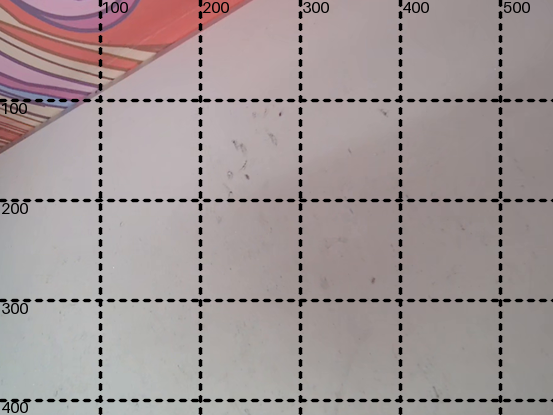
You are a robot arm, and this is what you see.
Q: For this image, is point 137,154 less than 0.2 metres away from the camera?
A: No.
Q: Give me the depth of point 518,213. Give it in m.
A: 0.261 metres.
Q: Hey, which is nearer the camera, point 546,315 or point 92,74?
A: Point 546,315.
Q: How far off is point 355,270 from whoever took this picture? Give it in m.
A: 0.267 metres.
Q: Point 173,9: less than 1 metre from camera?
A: Yes.
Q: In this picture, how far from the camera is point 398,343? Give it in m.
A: 0.242 metres.
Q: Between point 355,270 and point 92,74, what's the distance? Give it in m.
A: 0.371 metres.
